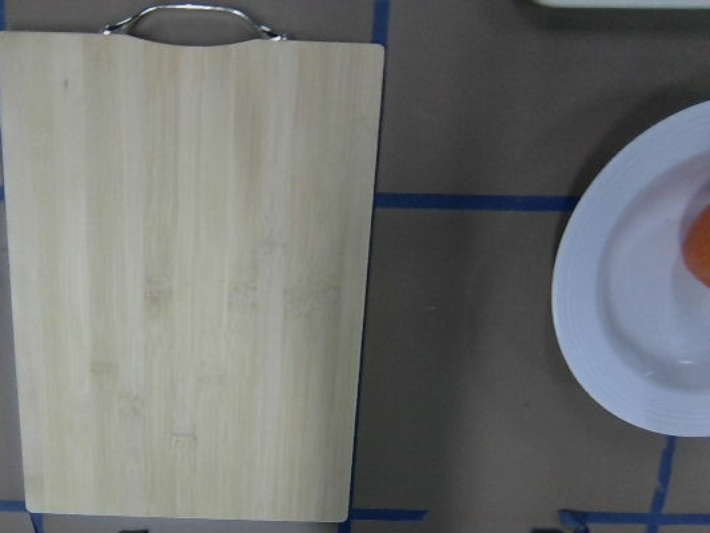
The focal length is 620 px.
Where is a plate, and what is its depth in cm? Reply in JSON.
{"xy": [631, 313], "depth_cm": 42.8}
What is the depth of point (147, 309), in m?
0.43
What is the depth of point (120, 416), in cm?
44.8
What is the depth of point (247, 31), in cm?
38.9
